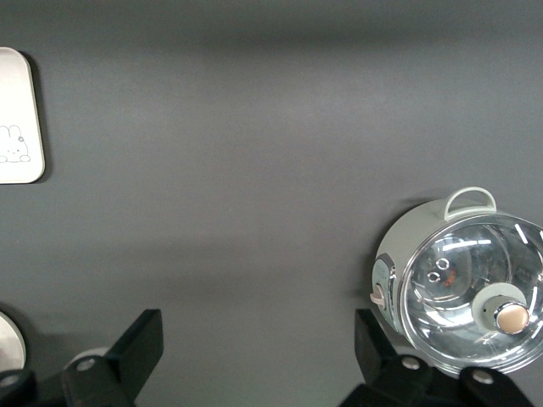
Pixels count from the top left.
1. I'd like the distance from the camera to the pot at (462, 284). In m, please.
0.513 m
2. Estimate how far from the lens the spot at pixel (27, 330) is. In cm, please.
62.4 cm
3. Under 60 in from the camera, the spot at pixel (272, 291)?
Yes
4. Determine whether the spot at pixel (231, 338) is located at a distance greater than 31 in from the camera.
No
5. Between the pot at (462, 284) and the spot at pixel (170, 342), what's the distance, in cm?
52.6 cm
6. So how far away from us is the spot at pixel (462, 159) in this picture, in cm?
55.4 cm
